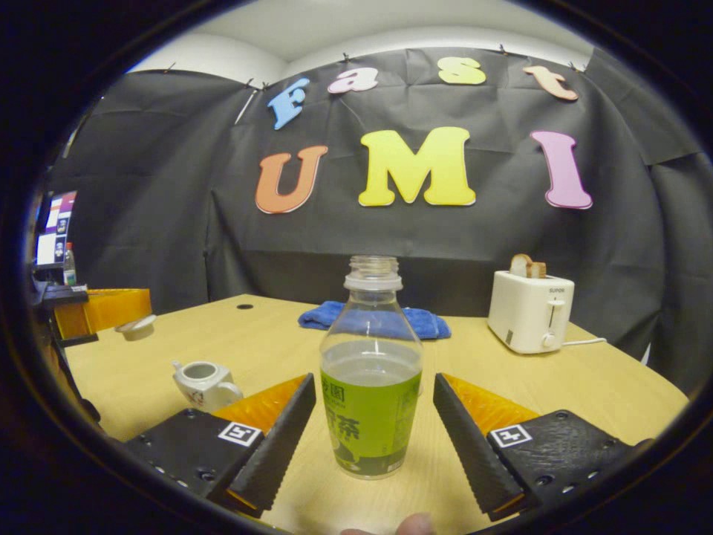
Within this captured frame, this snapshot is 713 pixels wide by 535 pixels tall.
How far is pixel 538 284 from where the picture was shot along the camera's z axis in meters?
0.329

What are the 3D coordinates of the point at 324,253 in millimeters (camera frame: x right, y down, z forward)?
(-108, -52, 780)

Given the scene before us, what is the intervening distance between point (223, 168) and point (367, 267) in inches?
51.90

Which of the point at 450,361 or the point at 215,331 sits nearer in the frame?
the point at 450,361

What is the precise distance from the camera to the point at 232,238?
977 mm

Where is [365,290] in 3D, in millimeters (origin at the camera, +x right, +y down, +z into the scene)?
(4, 13, 119)

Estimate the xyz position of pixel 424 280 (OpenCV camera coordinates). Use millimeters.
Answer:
(197, 43, 666)

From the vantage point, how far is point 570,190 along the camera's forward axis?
423 mm

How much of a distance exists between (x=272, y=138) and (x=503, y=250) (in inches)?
44.22

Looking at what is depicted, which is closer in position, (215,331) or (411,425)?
(411,425)

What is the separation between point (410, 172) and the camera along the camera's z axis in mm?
678

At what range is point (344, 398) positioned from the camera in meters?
0.104

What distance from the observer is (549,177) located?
0.474 m

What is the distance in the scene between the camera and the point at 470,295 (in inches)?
24.40

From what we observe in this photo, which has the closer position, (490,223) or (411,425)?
(411,425)

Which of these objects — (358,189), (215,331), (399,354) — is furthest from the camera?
(358,189)

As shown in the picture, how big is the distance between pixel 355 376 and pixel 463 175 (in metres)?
0.705

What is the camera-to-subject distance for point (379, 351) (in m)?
0.108

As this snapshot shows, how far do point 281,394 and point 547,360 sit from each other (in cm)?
45.6

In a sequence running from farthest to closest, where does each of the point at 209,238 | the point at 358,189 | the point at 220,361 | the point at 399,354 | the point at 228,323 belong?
the point at 209,238 > the point at 358,189 > the point at 228,323 > the point at 220,361 > the point at 399,354

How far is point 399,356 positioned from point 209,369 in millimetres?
238

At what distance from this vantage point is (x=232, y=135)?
1049 millimetres

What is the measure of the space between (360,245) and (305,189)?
341 millimetres
